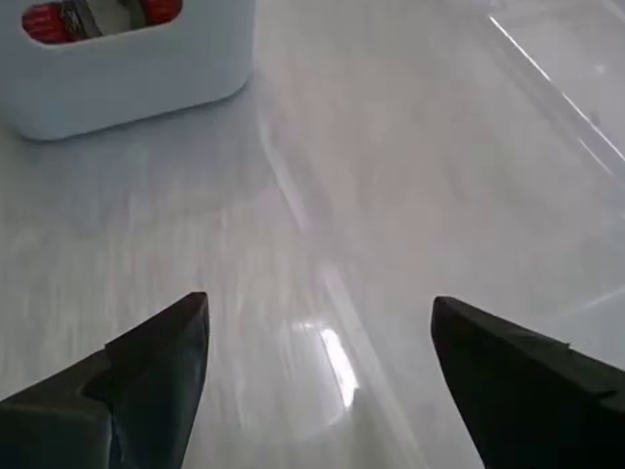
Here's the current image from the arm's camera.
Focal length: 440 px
1. Between the surface at (497, 156) and the surface at (410, 362), which is at greater depth?
surface at (497, 156)
2. What is the Euclidean distance between the surface at (549, 417) and the surface at (497, 156)? Answer in cm. Digits only.
17.9
3. Depth order question: does the surface at (47, 183) come after the surface at (340, 86) going away from the camera?
no
